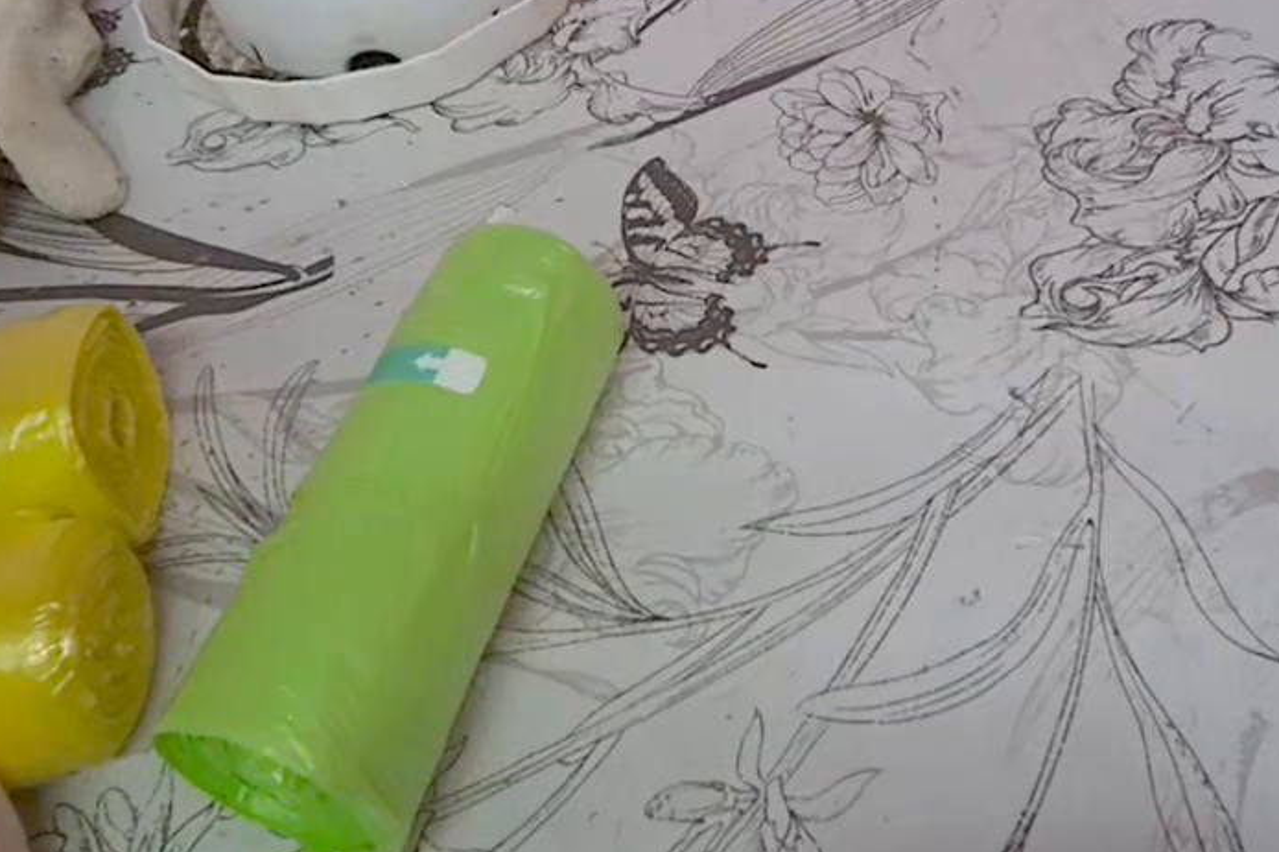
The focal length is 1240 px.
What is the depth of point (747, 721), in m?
0.263
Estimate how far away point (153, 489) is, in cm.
31.1
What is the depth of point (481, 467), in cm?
26.5
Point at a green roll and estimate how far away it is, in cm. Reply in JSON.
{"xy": [308, 718], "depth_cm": 22.4}
